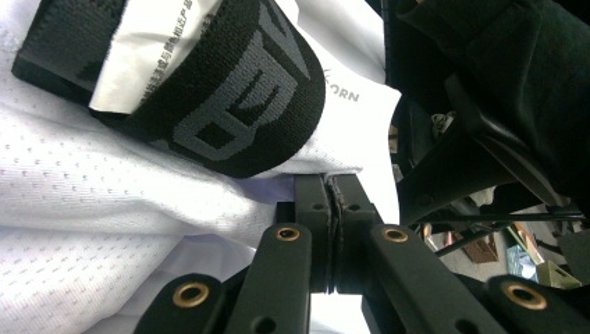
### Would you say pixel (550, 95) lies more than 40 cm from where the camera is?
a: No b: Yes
a

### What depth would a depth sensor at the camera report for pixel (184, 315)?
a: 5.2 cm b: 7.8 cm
a

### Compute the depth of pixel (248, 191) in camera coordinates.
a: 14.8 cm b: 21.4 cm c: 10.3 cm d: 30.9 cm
c

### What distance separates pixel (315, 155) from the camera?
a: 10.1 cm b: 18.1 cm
a

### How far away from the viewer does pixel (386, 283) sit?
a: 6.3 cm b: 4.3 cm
a

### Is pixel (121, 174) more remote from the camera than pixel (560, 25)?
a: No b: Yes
a

